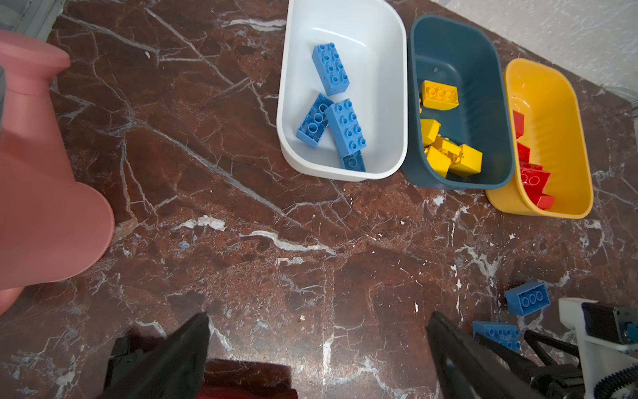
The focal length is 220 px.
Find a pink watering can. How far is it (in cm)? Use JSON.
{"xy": [56, 216], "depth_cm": 19.1}
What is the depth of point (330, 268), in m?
0.298
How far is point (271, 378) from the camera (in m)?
0.259
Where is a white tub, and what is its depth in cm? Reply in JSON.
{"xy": [362, 25], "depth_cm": 33.9}
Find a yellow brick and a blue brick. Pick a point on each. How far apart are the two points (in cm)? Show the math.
Yellow brick: pixel (466, 164), depth ~ 34.4 cm
Blue brick: pixel (326, 59), depth ~ 32.3 cm
Difference across the image ~ 25.6 cm
Depth difference = 34.4 - 32.3 = 2.1 cm
Straight-line distance = sqrt(difference across the image**2 + depth difference**2) = sqrt(25.6**2 + 2.1**2) = 25.7 cm
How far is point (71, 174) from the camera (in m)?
0.213
